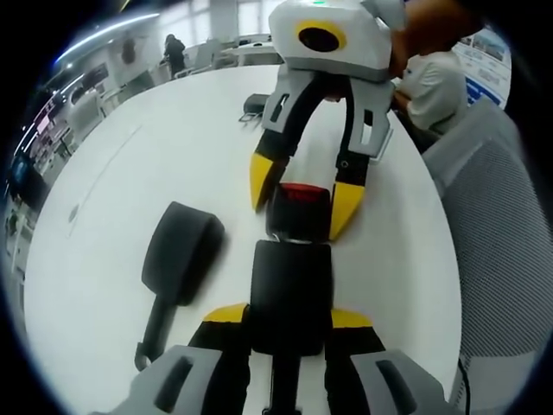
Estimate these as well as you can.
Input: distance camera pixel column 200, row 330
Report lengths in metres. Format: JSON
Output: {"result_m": 0.074}
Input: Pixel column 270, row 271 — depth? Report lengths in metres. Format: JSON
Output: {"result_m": 0.104}
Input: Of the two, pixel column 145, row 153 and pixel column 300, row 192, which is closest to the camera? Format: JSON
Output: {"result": "pixel column 300, row 192"}
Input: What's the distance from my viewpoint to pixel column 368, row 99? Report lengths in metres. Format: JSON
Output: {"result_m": 0.098}
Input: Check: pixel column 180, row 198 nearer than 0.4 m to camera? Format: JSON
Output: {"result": true}
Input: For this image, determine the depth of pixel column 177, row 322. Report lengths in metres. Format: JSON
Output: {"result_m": 0.112}
